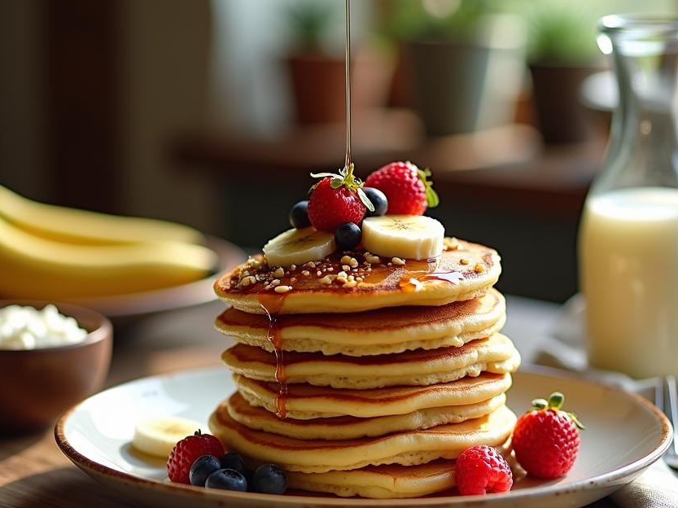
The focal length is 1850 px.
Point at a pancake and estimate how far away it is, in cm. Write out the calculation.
Pixel: (361, 448)
Endpoints: (226, 445), (509, 435)
Size in pixels = sqrt((509 - 226)^2 + (445 - 435)^2) = 283 px
Actual size ≈ 11.8 cm
Depth = focal length * actual size / size in pixels = 1850 * 11.8 / 283 = 77.1 cm
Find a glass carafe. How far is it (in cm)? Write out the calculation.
Pixel: (653, 213)
Endpoints: (651, 18), (653, 375)
Size in pixels = sqrt((653 - 651)^2 + (375 - 18)^2) = 357 px
Actual size ≈ 18.4 cm
Depth = focal length * actual size / size in pixels = 1850 * 18.4 / 357 = 95.4 cm
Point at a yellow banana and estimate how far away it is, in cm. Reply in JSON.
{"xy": [50, 260], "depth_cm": 109.2}
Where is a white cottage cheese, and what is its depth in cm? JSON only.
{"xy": [18, 330], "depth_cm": 90.8}
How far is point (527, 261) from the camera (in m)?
1.45
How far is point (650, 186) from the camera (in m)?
0.96
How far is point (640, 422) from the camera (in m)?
0.83
